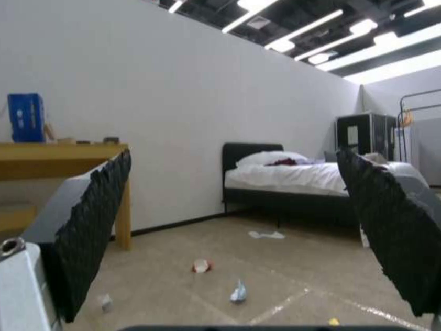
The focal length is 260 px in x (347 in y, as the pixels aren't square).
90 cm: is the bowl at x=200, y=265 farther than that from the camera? Yep.
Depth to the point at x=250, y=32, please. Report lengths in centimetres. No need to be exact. ~705 cm.
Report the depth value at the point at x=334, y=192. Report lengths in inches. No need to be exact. ~96 in.
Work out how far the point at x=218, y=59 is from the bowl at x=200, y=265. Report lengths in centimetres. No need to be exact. ~250 cm.
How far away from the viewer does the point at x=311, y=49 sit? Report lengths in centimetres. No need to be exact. ~781 cm.
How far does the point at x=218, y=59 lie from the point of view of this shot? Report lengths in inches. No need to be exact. ~145 in.
